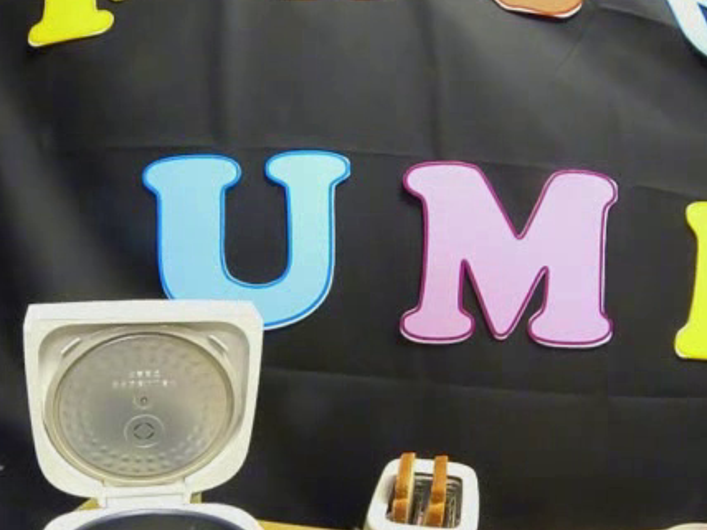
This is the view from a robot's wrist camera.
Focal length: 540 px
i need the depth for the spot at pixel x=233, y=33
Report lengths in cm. 80.9 cm.
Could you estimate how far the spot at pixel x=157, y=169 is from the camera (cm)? 80.4 cm.
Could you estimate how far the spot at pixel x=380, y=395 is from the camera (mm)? 804 mm.
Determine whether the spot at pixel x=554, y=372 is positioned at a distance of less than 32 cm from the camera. Nope.
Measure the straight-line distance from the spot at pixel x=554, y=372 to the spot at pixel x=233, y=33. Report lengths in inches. 31.6 in.
